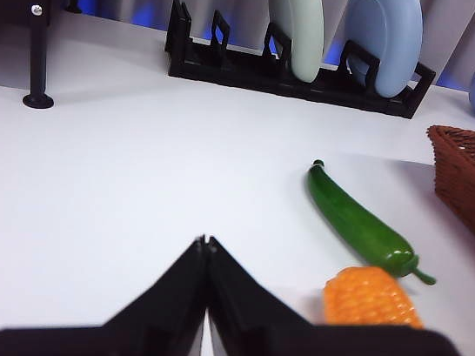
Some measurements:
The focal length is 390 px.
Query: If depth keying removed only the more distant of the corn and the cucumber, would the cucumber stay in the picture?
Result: no
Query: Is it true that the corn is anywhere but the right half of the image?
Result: no
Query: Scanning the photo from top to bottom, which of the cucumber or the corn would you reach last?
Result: the corn
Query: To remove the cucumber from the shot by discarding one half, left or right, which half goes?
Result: right
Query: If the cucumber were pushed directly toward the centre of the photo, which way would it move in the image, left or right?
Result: left
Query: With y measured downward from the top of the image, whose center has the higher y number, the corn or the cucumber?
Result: the corn
